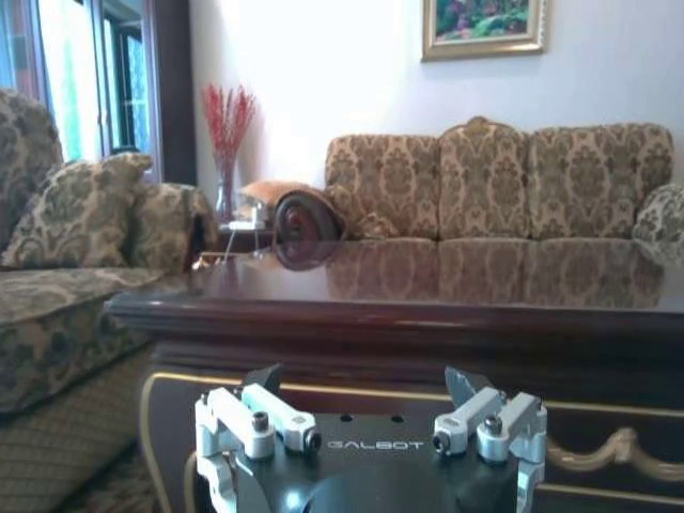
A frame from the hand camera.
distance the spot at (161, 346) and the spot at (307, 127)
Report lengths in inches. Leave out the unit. 90
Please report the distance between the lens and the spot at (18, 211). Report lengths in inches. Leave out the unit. 51
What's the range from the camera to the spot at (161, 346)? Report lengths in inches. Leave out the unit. 22
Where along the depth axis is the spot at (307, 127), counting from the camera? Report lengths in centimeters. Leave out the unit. 267
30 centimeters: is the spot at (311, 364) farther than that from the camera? Yep.
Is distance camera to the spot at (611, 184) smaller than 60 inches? Nope.
